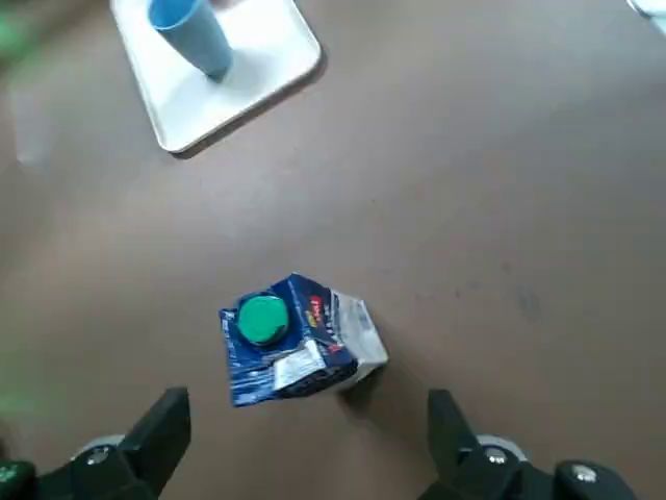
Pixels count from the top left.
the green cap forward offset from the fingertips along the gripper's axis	0.11 m.
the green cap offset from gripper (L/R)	Left by 0.04 m.
